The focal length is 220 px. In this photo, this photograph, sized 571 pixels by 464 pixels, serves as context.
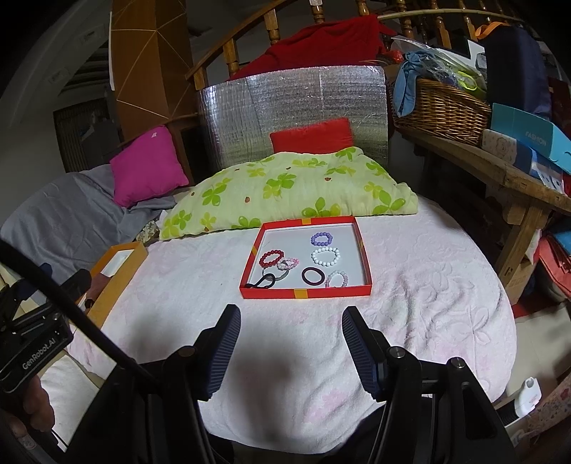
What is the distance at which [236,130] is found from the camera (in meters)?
1.064

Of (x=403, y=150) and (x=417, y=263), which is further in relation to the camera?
(x=403, y=150)

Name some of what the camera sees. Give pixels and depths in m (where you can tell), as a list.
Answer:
- orange box (123,271): 0.545 m
- shallow red tray (307,293): 0.418 m
- pale pink blanket (410,321): 0.332 m
- silver foil board (293,107): 0.960 m
- wooden bench (500,168)
- red cushion (311,137): 0.990 m

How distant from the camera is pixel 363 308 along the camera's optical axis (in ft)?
1.261

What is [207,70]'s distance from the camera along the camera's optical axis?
0.915 meters

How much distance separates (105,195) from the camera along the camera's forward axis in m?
0.717

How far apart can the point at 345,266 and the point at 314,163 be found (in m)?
0.507

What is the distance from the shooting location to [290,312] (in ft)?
1.339

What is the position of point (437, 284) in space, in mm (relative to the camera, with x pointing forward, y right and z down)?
(396, 322, 73)

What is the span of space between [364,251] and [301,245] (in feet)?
0.543

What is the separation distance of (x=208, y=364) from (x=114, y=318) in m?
0.603

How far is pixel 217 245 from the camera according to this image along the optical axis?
64.4cm

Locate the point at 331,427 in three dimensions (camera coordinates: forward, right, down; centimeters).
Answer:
(23.9, 6.0, 25.7)

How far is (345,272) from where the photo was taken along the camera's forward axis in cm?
46.6

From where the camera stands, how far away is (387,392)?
0.205ft

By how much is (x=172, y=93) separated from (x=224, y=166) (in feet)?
1.839

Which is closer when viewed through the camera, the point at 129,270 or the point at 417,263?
the point at 417,263

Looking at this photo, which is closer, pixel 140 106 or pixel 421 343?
pixel 421 343
